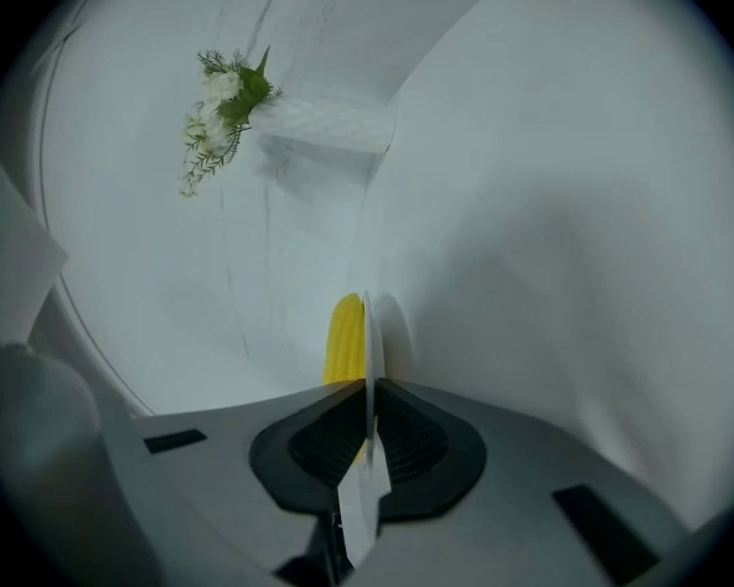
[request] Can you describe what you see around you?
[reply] I see a pale, mostly white scene with a textured white vase holding white flowers and green leaves. A yellow ear of corn is partly visible behind my gripper, which has a thin white object between its black fingers.
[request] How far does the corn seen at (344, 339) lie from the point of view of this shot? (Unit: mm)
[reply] 153 millimeters
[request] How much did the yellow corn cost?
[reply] I can't tell its price from what I see.
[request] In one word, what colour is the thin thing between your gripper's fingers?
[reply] White
